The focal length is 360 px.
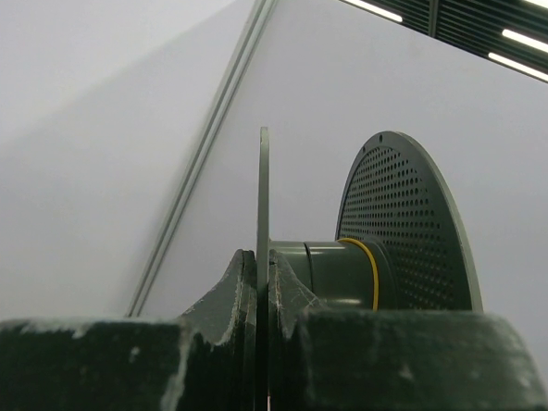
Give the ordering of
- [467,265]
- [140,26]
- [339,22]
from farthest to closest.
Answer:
[339,22] > [140,26] > [467,265]

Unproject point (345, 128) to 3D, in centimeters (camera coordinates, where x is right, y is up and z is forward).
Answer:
(15.2, 16.4, 77.8)

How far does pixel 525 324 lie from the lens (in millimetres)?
688

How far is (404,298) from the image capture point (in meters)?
0.148

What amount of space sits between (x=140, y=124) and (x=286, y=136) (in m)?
0.315

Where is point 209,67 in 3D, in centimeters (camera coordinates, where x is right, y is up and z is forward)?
(-13.8, 29.6, 78.0)

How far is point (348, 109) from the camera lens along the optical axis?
2.540ft

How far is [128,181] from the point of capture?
73.1cm

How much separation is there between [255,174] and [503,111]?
514 mm

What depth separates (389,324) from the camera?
34 millimetres

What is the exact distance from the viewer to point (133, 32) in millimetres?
574

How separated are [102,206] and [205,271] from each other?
1.057 feet

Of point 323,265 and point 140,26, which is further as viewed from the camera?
point 140,26

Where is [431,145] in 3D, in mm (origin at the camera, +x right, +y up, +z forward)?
(312, 118, 723)

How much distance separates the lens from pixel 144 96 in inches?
25.86

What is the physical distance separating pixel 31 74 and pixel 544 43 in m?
3.961

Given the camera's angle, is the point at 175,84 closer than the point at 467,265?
No

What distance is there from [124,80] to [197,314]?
2.009 ft

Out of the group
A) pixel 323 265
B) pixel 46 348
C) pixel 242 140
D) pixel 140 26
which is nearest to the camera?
pixel 46 348

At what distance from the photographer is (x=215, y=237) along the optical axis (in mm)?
909

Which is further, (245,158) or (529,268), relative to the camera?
(245,158)

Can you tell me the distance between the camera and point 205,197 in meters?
0.910

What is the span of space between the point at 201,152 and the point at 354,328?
879 millimetres
